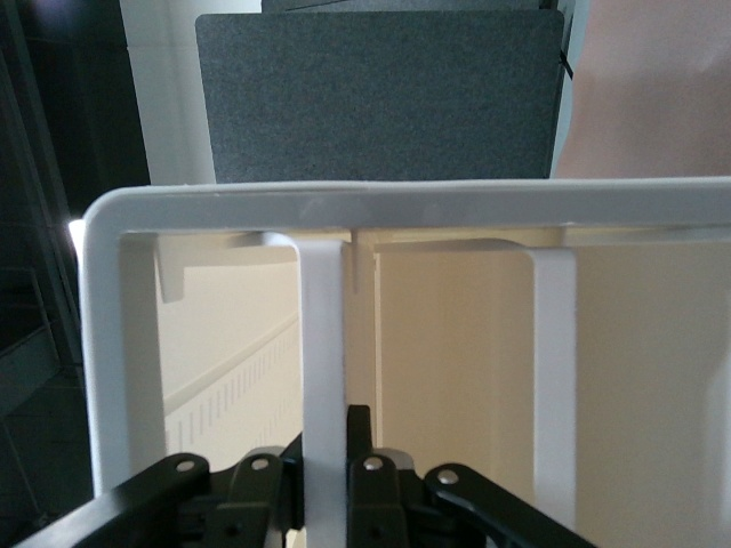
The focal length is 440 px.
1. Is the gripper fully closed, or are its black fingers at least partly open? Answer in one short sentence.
The gripper is partly open, with a gap between its fingers.
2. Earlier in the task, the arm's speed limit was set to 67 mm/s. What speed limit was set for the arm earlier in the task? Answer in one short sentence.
The arm's speed limit was set to 67 mm/s.
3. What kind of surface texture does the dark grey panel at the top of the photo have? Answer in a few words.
Speckled, felt-like texture
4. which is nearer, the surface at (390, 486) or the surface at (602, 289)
surface at (390, 486)
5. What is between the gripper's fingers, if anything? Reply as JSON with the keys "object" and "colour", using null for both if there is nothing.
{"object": "bar", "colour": "white"}
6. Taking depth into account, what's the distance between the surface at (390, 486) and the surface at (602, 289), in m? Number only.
0.114
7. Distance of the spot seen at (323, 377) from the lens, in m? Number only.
0.121
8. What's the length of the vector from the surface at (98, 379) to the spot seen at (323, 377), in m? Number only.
0.067
